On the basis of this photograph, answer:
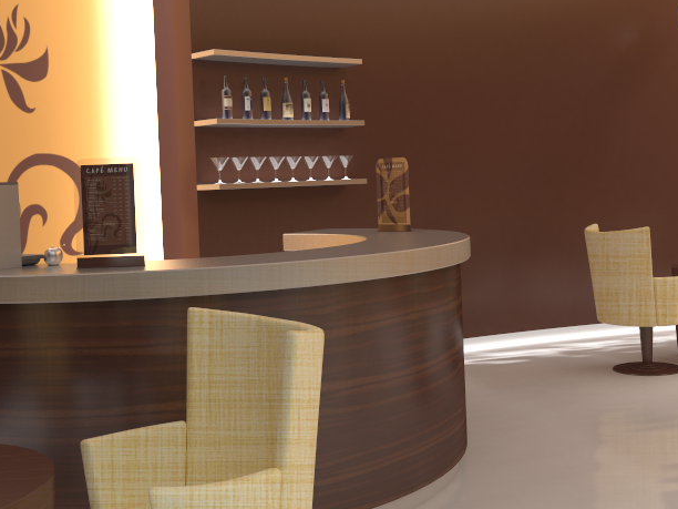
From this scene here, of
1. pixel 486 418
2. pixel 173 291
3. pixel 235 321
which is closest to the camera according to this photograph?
pixel 235 321

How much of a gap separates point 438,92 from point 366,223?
1224 mm

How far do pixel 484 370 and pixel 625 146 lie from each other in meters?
2.58

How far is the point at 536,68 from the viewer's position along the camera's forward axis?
804 centimetres

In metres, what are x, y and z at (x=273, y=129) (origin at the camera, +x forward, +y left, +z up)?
(6.92, 0.46, 0.89)

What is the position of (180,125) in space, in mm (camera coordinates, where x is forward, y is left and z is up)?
(6617, 1067, 866)

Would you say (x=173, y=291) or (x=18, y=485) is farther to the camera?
(x=173, y=291)

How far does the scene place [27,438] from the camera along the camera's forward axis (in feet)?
12.0

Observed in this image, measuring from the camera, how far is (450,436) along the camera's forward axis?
14.5 ft

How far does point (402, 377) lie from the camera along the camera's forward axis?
408 cm

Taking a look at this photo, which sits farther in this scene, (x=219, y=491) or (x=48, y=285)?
(x=48, y=285)

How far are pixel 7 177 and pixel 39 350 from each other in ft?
9.76

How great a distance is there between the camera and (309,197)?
281 inches

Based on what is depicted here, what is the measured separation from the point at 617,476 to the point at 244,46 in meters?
3.84

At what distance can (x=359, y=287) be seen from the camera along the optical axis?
3.90m

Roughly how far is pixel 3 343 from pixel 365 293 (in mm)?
1356

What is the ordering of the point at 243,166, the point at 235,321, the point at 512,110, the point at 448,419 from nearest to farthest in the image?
the point at 235,321 → the point at 448,419 → the point at 243,166 → the point at 512,110

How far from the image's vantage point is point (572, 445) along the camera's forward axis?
5048 millimetres

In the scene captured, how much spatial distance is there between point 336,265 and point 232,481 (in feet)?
4.76

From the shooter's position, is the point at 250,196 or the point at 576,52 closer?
the point at 250,196

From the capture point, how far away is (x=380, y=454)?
3996mm

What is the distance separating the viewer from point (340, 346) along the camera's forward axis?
385 cm

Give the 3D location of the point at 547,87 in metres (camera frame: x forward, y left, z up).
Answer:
(8.08, -1.75, 1.40)
